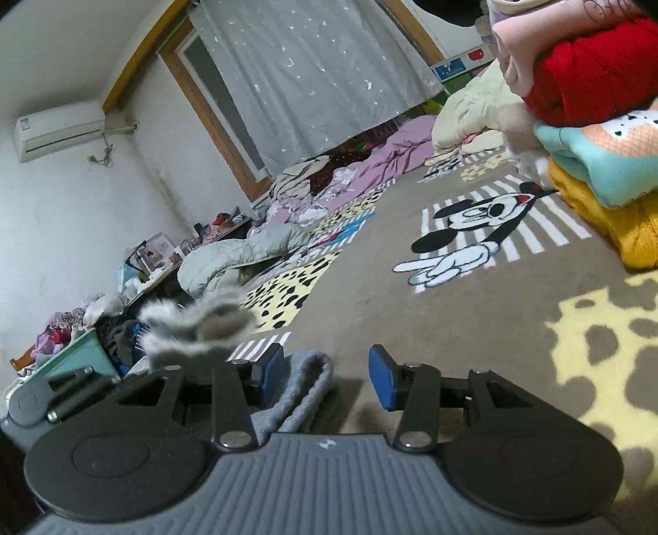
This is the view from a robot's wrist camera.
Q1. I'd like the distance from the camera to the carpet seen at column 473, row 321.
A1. roughly 193 millimetres

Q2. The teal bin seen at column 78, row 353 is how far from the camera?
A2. roughly 1029 millimetres

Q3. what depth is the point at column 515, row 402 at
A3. roughly 66 millimetres

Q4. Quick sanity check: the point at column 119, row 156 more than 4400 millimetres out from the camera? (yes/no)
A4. no

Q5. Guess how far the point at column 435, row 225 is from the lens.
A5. roughly 404 millimetres

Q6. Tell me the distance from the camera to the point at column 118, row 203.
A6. roughly 1850 millimetres

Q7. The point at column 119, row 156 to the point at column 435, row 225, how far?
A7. roughly 2563 millimetres

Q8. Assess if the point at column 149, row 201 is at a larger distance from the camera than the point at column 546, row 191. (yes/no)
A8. yes

